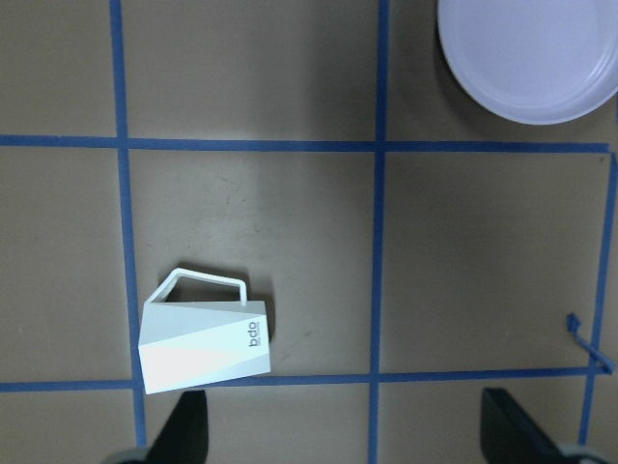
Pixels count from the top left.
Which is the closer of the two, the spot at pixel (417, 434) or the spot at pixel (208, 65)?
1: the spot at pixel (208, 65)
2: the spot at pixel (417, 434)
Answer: 1
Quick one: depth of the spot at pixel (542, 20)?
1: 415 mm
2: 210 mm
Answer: 1
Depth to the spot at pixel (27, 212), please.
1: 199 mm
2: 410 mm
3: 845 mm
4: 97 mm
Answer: 2
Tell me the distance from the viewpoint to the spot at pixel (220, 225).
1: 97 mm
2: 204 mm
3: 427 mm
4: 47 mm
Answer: 3
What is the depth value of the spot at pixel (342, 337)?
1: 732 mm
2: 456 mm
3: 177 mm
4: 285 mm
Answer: 2
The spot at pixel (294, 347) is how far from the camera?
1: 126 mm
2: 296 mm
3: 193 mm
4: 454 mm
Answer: 4
